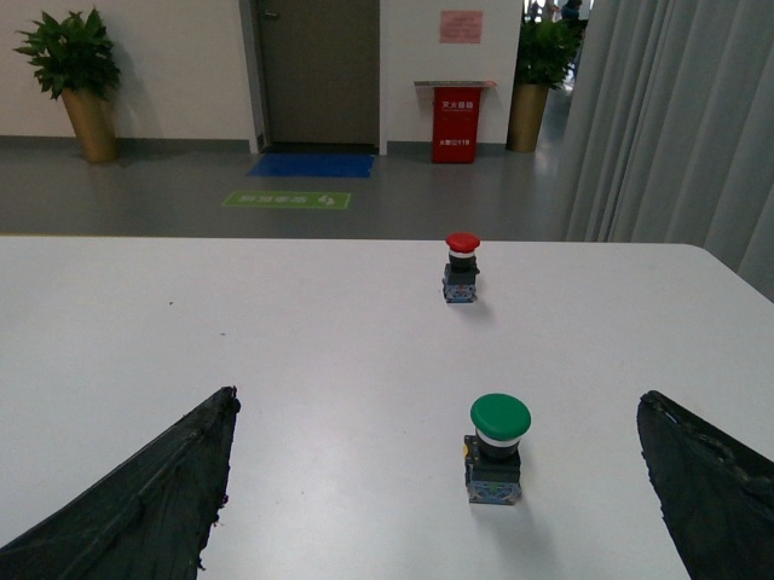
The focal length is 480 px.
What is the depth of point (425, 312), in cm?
54.3
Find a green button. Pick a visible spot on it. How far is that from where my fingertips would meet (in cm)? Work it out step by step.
Where the fingertips would meet: at (426, 403), depth ≈ 10.0 cm
Green button: at (501, 416), depth ≈ 29.4 cm
Forward = object depth - fingertip depth = 29.4 - 10.0 = 19.4 cm
Right of the fingertips ≈ 6.1 cm
Down from the fingertips ≈ 5.1 cm
Distance = √(forward² + right² + down²) = √(19.4² + 6.1² + 5.1²) = 21.0 cm
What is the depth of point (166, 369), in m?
0.459
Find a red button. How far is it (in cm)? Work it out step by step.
Pixel: (463, 242)
Opposite edges: (446, 242), (479, 242)
Apparent span = 479 - 446 = 33 px
Actual span ≈ 3.6 cm
Depth = focal length · actual span / apparent span = 480 · 3.6 / 33 = 52.4 cm
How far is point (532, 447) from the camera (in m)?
0.373
